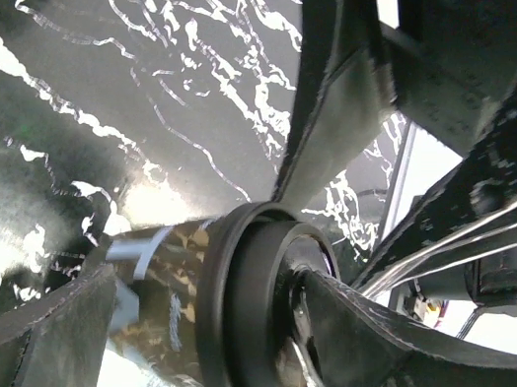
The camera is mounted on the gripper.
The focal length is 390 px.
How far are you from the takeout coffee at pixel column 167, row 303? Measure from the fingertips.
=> 22 mm
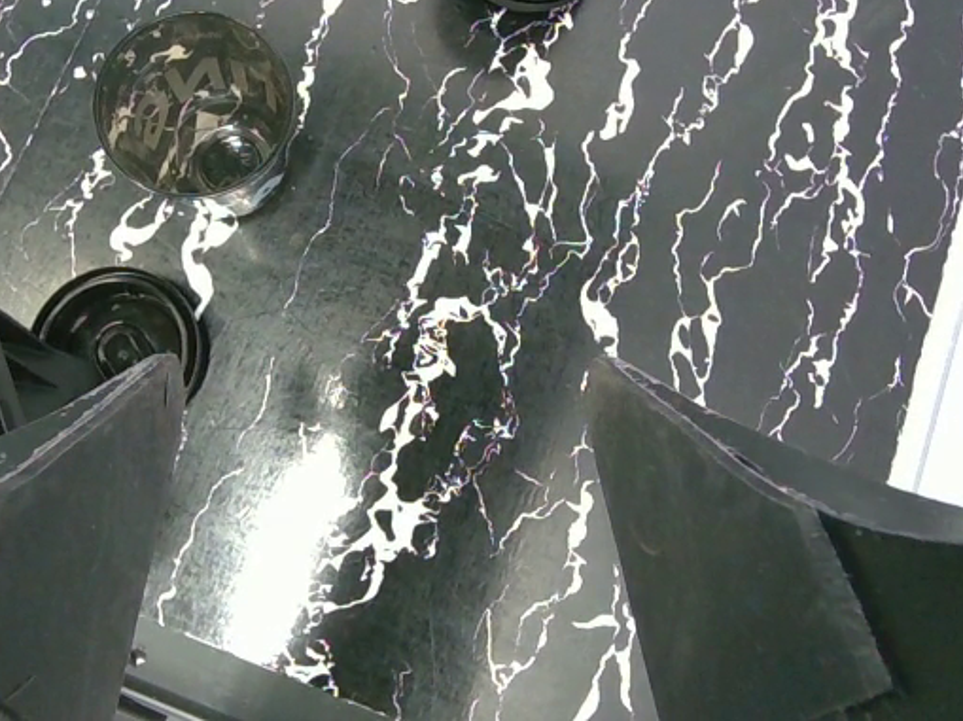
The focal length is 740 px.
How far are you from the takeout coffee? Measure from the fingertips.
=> 285 mm
